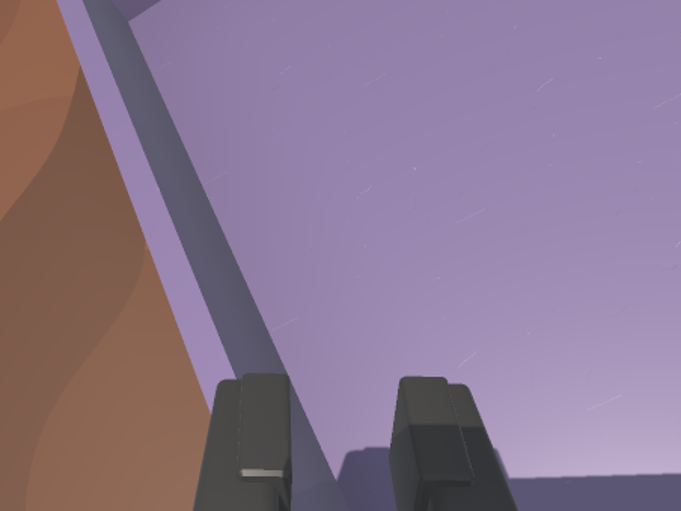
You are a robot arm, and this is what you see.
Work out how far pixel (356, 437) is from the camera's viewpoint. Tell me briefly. I'd say 7.6 in.
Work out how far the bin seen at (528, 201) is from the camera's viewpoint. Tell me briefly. I'd say 8.1 in.
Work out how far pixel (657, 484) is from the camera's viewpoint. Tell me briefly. I'd say 6.7 in.
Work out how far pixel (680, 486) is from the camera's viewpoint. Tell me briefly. I'd say 6.6 in.
